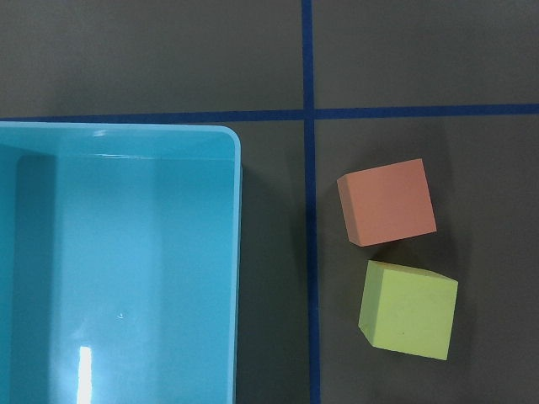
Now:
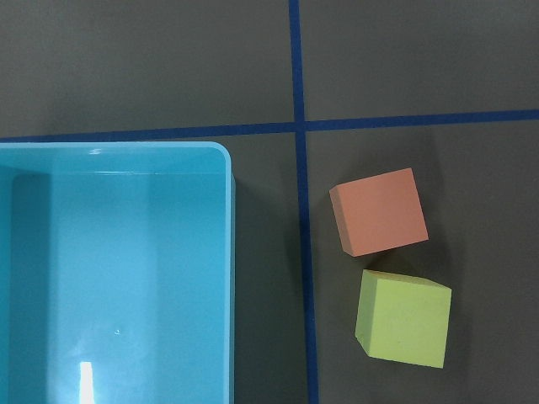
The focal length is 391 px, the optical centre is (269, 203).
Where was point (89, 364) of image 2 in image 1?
[89, 349]
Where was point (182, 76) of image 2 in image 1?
[191, 59]
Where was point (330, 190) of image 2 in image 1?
[338, 179]
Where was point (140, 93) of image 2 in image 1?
[147, 76]
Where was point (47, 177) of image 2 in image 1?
[53, 158]
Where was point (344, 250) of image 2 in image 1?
[350, 240]
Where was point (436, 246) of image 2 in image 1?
[443, 238]
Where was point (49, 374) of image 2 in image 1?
[51, 355]
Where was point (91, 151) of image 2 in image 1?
[96, 133]
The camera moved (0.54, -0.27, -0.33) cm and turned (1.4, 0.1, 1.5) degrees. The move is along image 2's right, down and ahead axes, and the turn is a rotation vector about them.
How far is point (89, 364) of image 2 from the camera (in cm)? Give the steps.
Same point in image 1: (89, 349)
Lens distortion: small
Corrected for the turn = (89, 349) rotated by (-1.4, -0.1, -1.5) degrees = (90, 365)
Shift in x = 90 − 89 = 1 px, too small to triangulate
Depth by eye ≈ 37.8 cm
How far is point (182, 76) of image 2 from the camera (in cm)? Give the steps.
Same point in image 1: (191, 59)
Lens distortion: small
Corrected for the turn = (191, 59) rotated by (-1.4, -0.1, -1.5) degrees = (187, 72)
Shift in x = 187 − 182 = 5 px, too small to triangulate
Depth by eye ≈ 39.1 cm
